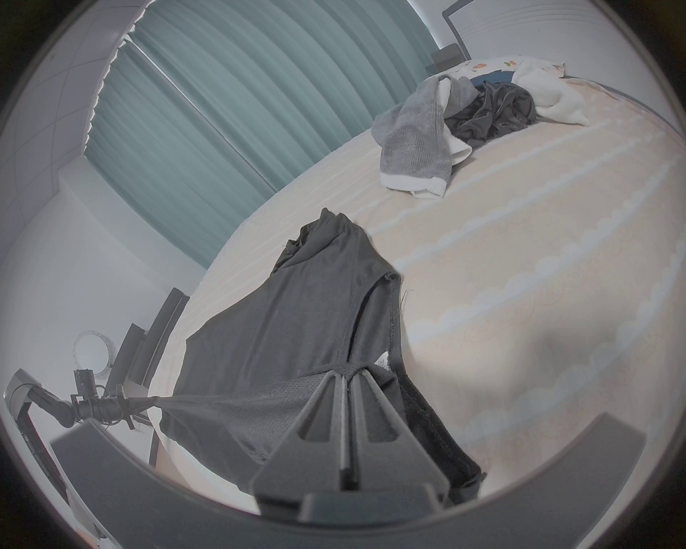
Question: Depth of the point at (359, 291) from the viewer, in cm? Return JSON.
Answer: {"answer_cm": 18.4}

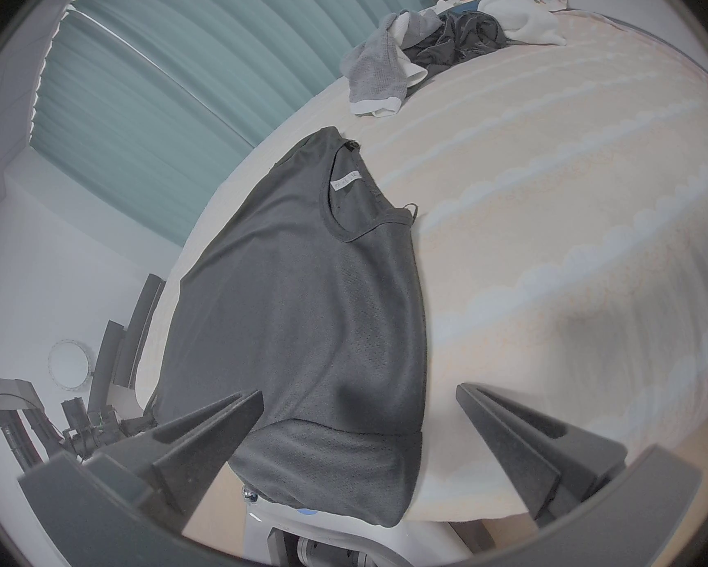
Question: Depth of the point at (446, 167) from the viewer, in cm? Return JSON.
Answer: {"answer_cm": 15.8}

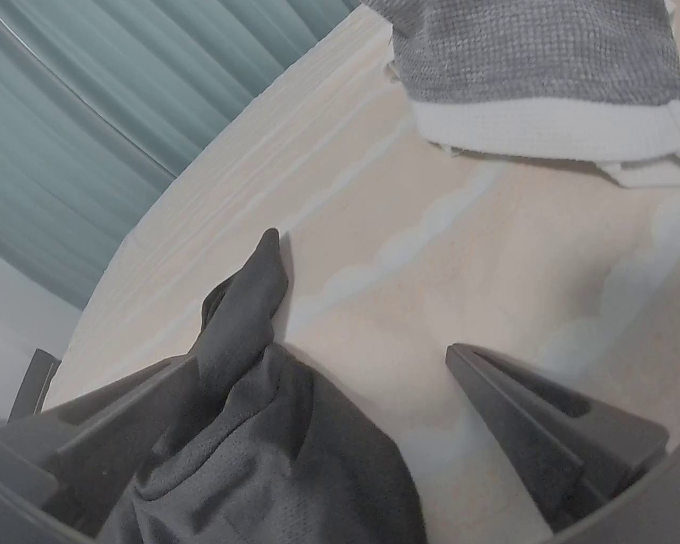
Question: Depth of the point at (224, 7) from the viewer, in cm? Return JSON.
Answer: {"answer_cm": 74.6}

